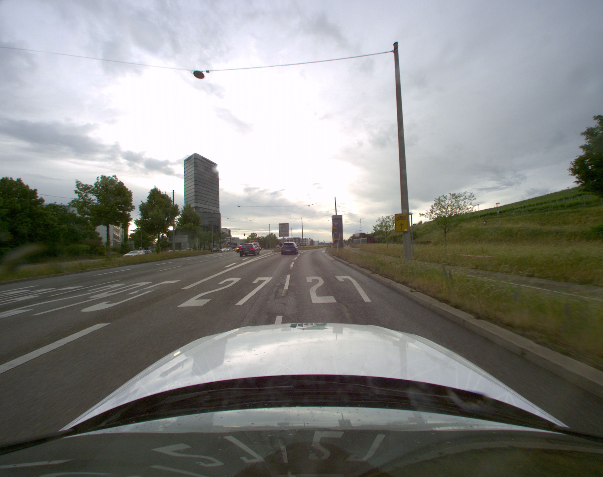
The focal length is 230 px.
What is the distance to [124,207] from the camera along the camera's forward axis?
2163 cm

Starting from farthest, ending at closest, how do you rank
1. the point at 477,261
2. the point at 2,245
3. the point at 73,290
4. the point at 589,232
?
the point at 2,245 → the point at 589,232 → the point at 477,261 → the point at 73,290

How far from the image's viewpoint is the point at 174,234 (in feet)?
133

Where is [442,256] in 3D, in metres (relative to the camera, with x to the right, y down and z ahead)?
(9.94, 1.25, 15.72)

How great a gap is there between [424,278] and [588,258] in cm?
797

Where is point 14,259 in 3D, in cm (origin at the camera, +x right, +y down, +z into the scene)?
(-4652, 330, 3767)

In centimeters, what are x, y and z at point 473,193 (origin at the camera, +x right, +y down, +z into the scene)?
(1517, -395, 1954)

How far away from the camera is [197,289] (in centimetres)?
737

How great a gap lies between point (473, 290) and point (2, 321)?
10.6 m

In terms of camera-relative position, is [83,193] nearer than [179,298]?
No

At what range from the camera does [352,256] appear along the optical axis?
569 inches

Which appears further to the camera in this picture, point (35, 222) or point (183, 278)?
point (35, 222)

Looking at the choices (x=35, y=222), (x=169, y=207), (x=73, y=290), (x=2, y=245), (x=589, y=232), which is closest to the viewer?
(x=73, y=290)

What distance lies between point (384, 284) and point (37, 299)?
11.2 metres

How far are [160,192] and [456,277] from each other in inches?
1461

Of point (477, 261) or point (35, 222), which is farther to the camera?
point (35, 222)

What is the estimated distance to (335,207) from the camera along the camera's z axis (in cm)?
5017

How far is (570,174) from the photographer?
10.0 meters

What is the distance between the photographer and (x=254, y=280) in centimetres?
892

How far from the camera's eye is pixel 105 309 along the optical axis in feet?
18.4

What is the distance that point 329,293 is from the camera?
21.7ft

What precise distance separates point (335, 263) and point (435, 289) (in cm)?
964

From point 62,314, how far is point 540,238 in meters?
36.1
